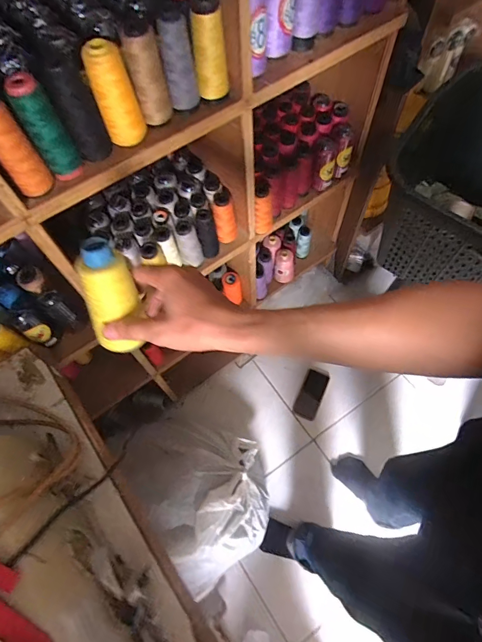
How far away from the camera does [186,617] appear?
50.3 cm

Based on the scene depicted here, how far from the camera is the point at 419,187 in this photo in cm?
102.7

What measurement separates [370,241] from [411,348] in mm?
1092

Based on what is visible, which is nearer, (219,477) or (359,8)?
(359,8)

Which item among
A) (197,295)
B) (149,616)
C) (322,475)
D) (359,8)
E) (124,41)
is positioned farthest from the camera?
(322,475)

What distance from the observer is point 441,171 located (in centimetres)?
98.8

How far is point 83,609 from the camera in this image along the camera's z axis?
421mm

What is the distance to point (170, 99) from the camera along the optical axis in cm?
48.4

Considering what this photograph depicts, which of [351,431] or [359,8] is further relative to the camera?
[351,431]

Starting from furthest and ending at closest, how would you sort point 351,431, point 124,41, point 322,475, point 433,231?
point 322,475 → point 351,431 → point 433,231 → point 124,41

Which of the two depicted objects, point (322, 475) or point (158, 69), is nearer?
point (158, 69)

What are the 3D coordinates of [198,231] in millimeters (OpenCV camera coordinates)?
(-82, -172, 733)

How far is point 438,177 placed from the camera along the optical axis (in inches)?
39.83

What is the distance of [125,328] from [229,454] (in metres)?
0.842

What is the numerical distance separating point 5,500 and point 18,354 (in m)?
0.279

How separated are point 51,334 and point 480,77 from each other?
98.4 cm

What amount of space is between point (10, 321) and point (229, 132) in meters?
0.482

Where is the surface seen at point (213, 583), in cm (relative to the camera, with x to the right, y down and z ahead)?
(-7.3, 69.6, 101.0)

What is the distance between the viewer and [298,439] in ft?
4.184

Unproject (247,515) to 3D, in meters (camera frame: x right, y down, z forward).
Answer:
(0.017, 0.521, 1.018)

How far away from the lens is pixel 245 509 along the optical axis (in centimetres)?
102.4

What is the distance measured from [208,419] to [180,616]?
2.545ft

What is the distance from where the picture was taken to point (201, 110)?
51.8cm
